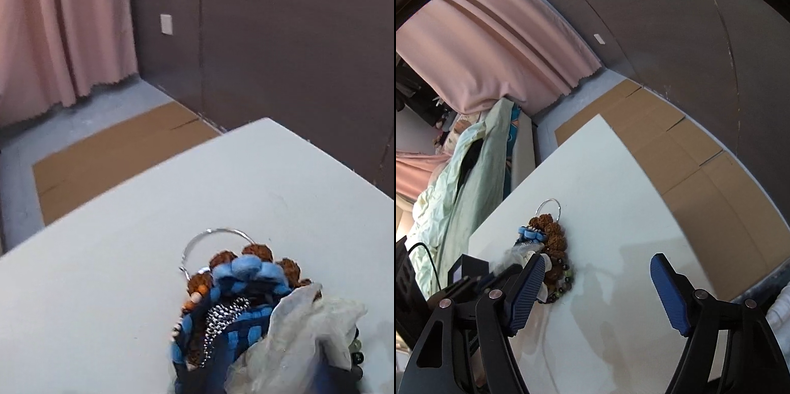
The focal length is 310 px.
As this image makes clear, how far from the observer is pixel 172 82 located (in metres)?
1.347

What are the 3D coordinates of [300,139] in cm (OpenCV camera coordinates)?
(9.5, -5.7, 28.5)

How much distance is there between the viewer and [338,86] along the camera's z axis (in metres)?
0.610

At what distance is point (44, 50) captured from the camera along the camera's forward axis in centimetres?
123.2

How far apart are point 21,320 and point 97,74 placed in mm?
1543

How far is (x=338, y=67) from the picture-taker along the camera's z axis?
588mm

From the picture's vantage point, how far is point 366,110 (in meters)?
0.569

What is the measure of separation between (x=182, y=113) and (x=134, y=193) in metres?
1.091

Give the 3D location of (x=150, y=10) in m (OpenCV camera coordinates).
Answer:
(-0.259, -0.859, 1.249)

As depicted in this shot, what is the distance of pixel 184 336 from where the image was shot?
0.446 feet

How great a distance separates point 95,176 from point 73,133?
411 mm

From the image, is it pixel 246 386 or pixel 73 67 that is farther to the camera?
pixel 73 67

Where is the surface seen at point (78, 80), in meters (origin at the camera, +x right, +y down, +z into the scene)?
(-0.608, -0.595, 1.422)

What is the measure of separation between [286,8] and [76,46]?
41.74 inches

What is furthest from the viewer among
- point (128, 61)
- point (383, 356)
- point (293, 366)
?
point (128, 61)

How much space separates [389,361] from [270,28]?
0.790 metres

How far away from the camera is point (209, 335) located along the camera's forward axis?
0.134 metres

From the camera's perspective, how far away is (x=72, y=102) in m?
1.469

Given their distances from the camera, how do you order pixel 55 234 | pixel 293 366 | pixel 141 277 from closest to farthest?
1. pixel 293 366
2. pixel 141 277
3. pixel 55 234

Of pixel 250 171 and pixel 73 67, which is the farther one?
pixel 73 67

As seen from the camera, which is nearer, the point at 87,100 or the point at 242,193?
the point at 242,193

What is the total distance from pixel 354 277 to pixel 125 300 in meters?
0.146

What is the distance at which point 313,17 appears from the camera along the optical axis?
1.912 feet
